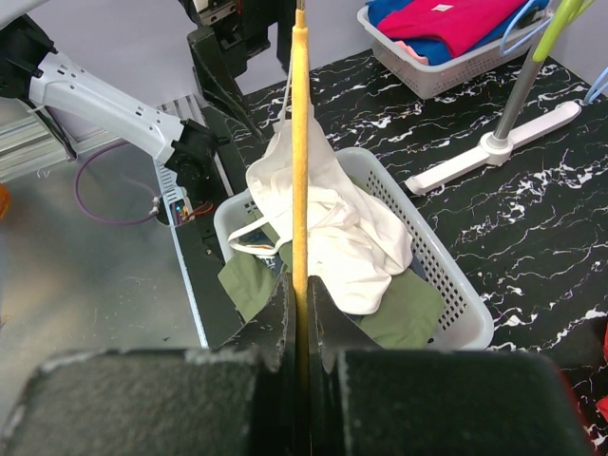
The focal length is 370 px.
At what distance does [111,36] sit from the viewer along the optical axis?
0.71 metres

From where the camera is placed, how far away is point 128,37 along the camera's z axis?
727 mm

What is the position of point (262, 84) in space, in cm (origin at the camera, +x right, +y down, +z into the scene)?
(-10.5, -34.3, 86.0)

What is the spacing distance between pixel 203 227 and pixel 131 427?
0.66m

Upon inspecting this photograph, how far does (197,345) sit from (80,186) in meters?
0.45

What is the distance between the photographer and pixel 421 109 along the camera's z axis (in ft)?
2.50

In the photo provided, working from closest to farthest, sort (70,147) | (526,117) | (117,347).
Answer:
1. (117,347)
2. (526,117)
3. (70,147)

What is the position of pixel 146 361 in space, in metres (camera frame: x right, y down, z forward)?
(-0.015, 0.012, 0.034)

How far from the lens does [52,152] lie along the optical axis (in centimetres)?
82.7

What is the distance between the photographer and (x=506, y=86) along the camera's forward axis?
2.515 feet

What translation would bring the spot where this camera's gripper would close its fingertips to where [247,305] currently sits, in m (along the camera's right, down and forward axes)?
(-0.073, 0.071, 0.311)

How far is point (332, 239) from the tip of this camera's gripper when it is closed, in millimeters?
281

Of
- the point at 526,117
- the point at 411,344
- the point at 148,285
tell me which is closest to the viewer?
the point at 411,344

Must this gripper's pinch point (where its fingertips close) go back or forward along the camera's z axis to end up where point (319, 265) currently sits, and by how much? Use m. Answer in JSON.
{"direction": "forward", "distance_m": 0.279}

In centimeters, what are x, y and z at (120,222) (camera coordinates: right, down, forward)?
(-35.4, -1.7, 69.7)

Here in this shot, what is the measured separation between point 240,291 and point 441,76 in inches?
22.01

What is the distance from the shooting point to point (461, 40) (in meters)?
0.66

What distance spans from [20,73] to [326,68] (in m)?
0.60

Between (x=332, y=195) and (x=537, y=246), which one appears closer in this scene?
(x=332, y=195)

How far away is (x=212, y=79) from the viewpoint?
0.34m

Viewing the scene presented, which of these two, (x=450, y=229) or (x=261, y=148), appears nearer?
(x=450, y=229)

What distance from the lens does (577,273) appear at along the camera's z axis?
54.6 centimetres

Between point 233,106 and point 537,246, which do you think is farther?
point 537,246

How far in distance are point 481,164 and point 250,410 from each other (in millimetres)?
715

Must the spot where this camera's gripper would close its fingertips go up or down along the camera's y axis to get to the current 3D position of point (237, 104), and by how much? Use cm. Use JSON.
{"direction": "up", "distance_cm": 14.3}

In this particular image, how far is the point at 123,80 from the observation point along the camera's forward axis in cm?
79.0

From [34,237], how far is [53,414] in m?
0.84
